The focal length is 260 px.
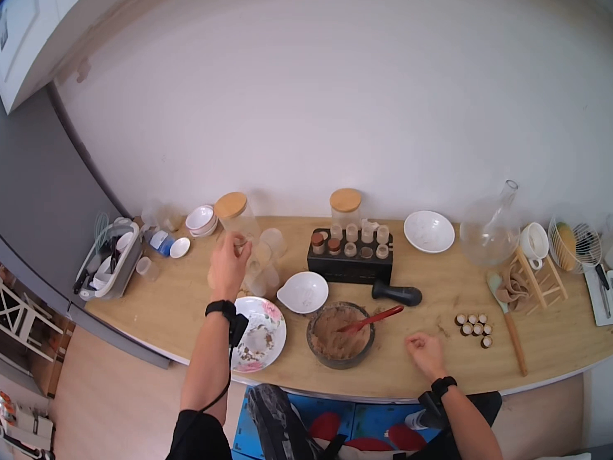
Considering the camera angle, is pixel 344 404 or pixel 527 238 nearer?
pixel 527 238

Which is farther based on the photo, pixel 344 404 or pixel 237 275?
pixel 344 404

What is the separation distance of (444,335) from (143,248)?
106.0 centimetres

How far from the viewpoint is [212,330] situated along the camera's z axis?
37.8 centimetres

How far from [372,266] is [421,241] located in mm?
212

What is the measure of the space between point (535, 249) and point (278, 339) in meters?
0.747

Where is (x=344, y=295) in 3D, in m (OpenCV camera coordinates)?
(0.097, 0.169, 0.634)

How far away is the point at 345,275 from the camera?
0.619m

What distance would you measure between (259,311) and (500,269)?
666 millimetres

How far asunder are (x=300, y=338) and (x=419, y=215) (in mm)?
476

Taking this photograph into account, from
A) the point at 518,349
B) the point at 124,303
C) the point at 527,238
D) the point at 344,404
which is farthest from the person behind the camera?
the point at 344,404

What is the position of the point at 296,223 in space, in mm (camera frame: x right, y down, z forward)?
(-31, -22, 823)

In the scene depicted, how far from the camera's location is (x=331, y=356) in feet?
1.482

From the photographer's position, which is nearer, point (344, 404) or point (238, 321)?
point (238, 321)

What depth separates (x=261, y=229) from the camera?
79.0cm

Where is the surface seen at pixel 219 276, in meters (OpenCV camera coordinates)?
(-0.165, 0.088, 0.455)

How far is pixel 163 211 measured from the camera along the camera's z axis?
2.893ft

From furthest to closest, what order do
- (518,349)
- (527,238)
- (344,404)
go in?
1. (344,404)
2. (527,238)
3. (518,349)

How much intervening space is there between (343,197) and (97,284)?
0.874 metres

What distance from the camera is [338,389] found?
477 millimetres

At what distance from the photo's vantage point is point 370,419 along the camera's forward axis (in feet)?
2.707

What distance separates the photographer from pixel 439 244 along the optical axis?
65.1cm

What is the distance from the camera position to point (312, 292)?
24.29 inches
